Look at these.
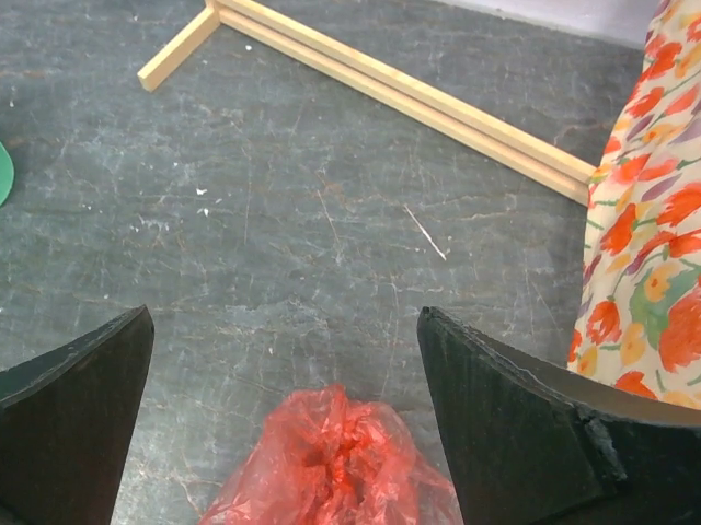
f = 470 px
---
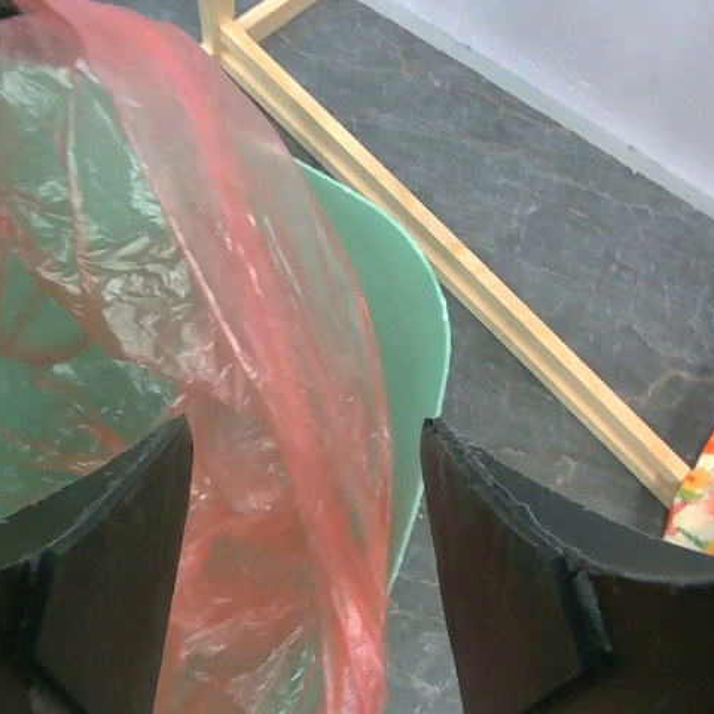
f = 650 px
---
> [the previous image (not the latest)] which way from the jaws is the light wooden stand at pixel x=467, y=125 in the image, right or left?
right
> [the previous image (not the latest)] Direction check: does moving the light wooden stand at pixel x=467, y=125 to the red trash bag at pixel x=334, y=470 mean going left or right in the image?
left
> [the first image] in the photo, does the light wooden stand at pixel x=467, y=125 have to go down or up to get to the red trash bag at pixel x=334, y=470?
down
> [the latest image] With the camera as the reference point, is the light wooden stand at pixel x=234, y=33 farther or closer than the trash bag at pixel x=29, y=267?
farther
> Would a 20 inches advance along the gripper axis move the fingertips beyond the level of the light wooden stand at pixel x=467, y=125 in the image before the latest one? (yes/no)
Yes
